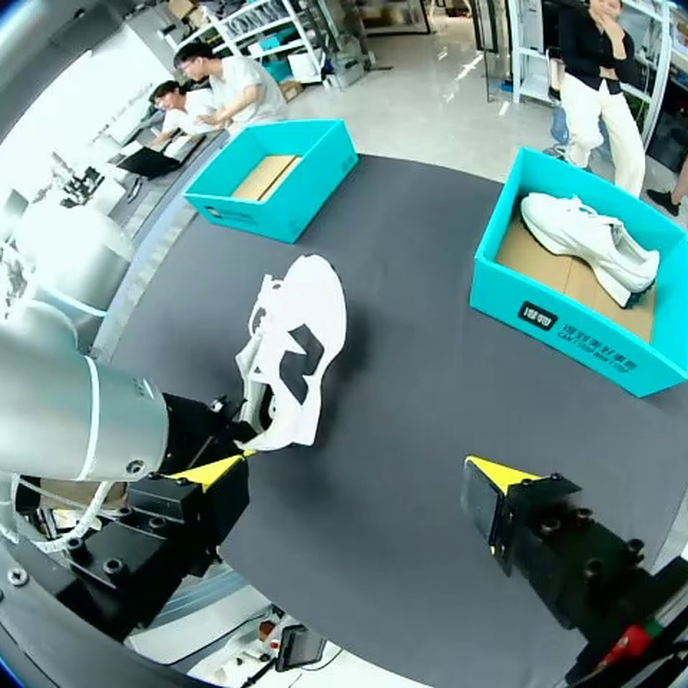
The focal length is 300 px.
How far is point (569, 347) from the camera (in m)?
0.384
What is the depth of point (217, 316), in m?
0.637
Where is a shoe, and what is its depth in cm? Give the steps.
Position in the image: (297, 326)
Opposite edges: (249, 343), (327, 366)
Apparent span = sqrt((327 - 249)**2 + (366 - 343)**2) = 81 px
Physical span ~ 11.4 cm
Distance = focal length * physical span / apparent span = 300 * 11.4 / 81 = 42.2 cm
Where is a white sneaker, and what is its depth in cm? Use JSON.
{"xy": [565, 225], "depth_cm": 39.3}
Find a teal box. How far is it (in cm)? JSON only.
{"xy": [320, 142], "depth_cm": 52.9}
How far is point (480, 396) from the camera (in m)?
0.433
